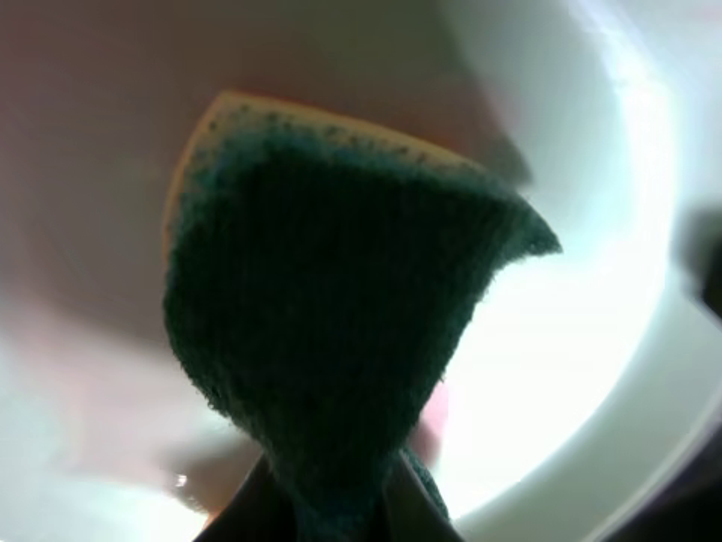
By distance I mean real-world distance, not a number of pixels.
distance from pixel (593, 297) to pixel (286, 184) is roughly 3 inches
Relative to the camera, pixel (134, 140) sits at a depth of 3 inches.
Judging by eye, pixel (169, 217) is 3 inches from the camera.
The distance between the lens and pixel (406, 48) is 3 inches.
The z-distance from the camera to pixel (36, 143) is 3 inches.
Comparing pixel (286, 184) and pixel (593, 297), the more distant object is pixel (593, 297).
